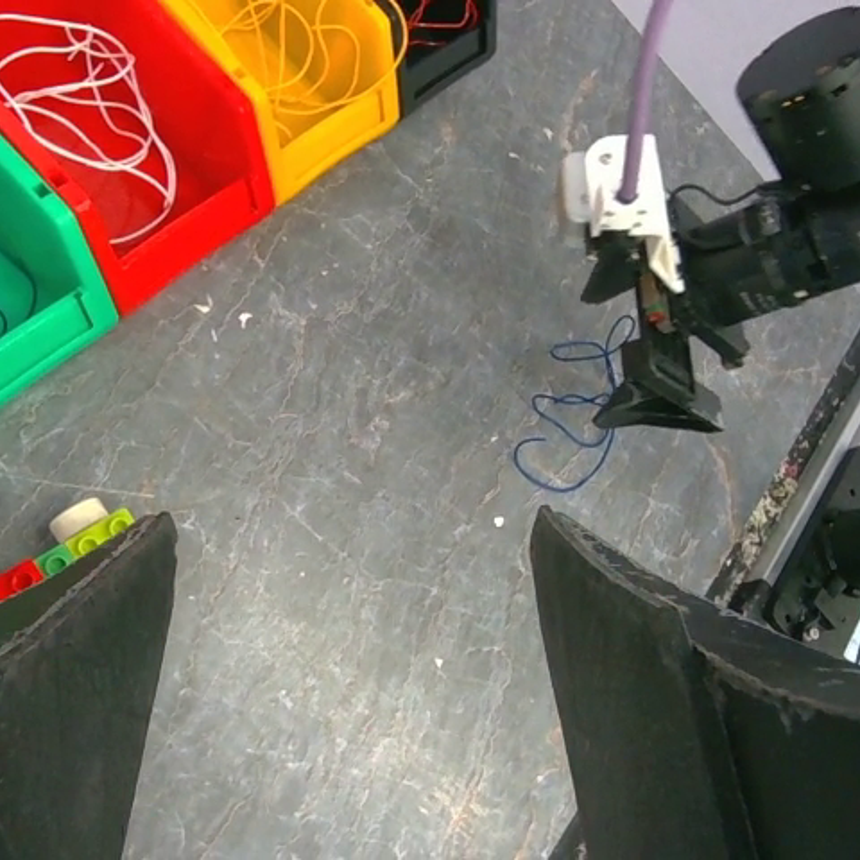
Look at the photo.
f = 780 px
1. how much distance between gripper fingers and the yellow bin located at (305, 49)
Answer in a sentence.
The gap between the jaw tips and the yellow bin located at (305, 49) is about 45.0 centimeters.
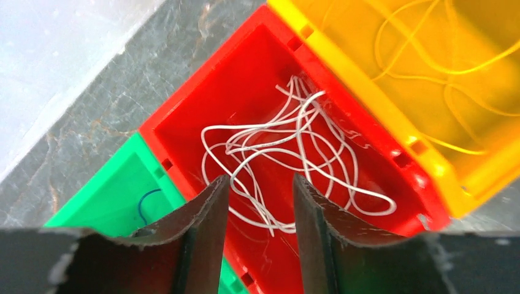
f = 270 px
2. how much distance between gripper fingers and the yellow bin located at (423, 55)
Answer in a sentence.
The gap between the jaw tips and the yellow bin located at (423, 55) is about 16.3 centimeters.
